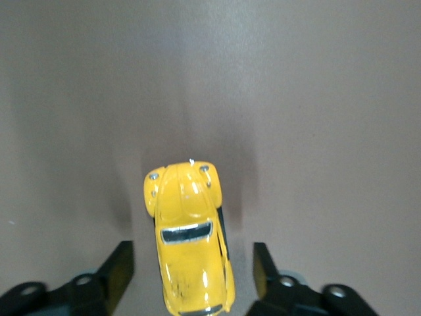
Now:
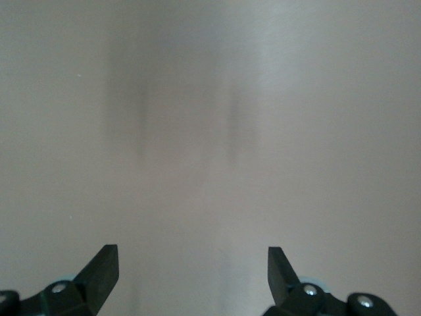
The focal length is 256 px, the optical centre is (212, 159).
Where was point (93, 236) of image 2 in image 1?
out of view
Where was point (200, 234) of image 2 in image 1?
out of view
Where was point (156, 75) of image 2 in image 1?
[145, 208]
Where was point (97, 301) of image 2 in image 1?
on the gripper
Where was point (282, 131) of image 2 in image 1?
[341, 260]
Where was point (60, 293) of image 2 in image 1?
on the gripper
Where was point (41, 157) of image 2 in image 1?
out of view
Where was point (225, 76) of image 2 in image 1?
[252, 195]
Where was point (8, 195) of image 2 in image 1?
out of view
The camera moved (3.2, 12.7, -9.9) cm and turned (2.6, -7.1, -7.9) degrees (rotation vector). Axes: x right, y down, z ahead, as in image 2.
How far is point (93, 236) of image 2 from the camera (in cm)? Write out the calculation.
Same point in image 1: out of view, so can't triangulate
Depth by eye: about 28.3 cm
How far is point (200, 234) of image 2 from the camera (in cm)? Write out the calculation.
Same point in image 1: out of view, so can't triangulate
Depth by eye: about 27.7 cm
